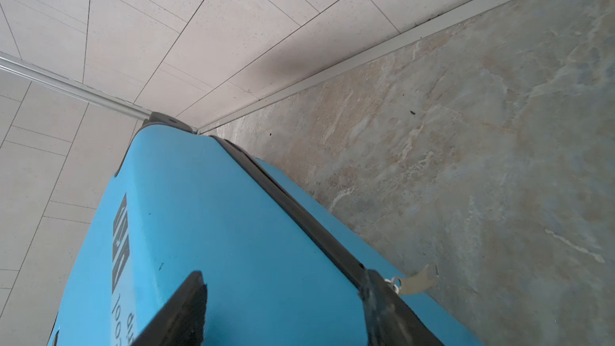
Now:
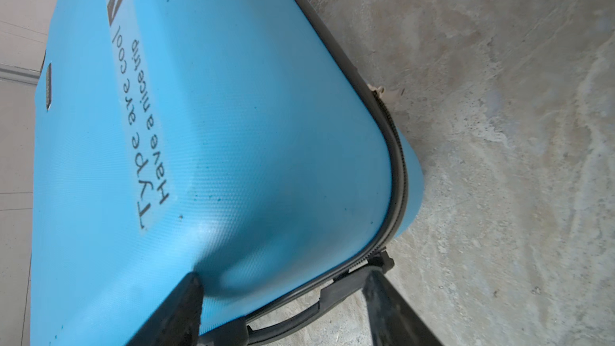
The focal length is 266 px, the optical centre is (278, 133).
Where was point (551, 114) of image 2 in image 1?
out of view
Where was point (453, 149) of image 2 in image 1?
out of view
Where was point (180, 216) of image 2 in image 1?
out of view
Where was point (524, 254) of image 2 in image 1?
out of view
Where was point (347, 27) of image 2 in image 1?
[442, 228]
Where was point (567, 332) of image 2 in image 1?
out of view
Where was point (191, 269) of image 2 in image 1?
moved
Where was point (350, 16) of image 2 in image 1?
[448, 216]
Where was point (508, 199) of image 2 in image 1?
out of view
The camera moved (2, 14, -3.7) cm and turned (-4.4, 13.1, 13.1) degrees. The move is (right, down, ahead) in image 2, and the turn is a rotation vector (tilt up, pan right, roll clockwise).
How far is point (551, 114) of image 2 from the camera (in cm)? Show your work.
Same point in image 1: out of view, so can't triangulate
Depth ≈ 17.8 cm
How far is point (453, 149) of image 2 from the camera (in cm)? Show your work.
Same point in image 1: out of view, so can't triangulate
Depth ≈ 21.5 cm
